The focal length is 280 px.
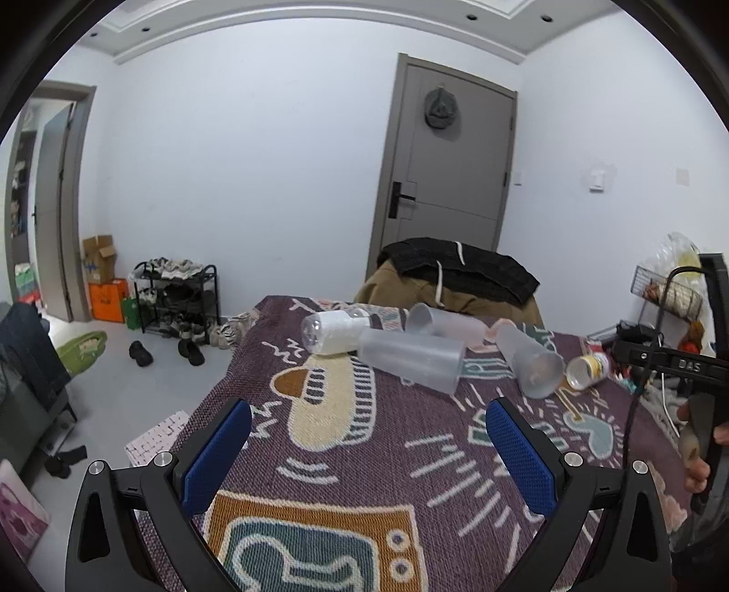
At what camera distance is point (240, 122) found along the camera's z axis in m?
1.35

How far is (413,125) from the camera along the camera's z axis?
1.45m

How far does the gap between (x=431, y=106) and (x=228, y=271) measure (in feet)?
5.67

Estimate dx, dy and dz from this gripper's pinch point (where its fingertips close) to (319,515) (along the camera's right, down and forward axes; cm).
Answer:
(-4.2, 13.8, 6.6)

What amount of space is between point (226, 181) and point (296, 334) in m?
1.58

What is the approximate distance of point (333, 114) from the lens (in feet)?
4.59

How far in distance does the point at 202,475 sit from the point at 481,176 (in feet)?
6.59

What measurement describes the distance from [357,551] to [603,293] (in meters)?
1.26

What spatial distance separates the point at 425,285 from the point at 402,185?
1094 mm

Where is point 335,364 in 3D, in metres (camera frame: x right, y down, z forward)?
(-0.049, 0.073, 0.429)

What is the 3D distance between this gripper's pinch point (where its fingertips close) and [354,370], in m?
0.30

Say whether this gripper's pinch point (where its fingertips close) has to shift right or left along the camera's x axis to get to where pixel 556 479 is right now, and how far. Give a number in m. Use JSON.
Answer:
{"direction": "right", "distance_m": 0.054}

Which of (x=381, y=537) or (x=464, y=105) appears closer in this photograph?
(x=381, y=537)

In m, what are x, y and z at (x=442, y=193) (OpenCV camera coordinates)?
(0.487, -0.798, 1.644)

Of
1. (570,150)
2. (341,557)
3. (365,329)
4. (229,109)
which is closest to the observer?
(341,557)

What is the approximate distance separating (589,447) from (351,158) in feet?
5.80

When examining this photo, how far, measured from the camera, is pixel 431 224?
5.669 ft

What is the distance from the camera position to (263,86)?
126.1 centimetres

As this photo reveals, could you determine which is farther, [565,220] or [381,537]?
[565,220]

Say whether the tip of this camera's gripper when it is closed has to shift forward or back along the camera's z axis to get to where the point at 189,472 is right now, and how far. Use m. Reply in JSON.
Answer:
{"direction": "back", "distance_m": 0.072}

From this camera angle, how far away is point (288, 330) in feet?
1.61

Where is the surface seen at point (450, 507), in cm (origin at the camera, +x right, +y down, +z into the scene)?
(8.0, 18.5, 21.6)

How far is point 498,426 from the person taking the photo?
9.7cm

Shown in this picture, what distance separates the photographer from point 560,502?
0.154 feet

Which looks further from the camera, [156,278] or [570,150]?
[156,278]

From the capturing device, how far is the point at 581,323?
3.291 feet

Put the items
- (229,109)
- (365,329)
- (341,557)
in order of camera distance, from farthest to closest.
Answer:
1. (229,109)
2. (365,329)
3. (341,557)
